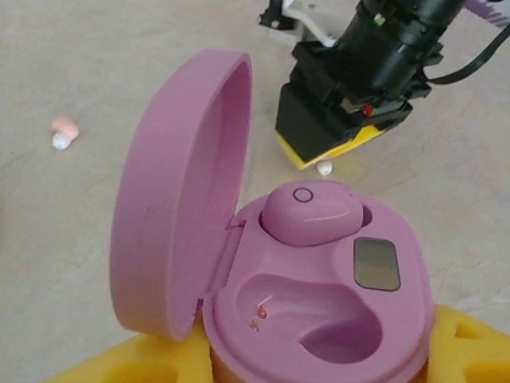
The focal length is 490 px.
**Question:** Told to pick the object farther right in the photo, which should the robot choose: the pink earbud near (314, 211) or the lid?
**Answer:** the pink earbud

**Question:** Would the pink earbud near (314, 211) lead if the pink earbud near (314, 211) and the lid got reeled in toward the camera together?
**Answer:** no

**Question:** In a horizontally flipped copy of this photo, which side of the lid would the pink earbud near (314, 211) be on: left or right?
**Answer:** left

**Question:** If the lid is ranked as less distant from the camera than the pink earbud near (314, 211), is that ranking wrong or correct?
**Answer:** correct

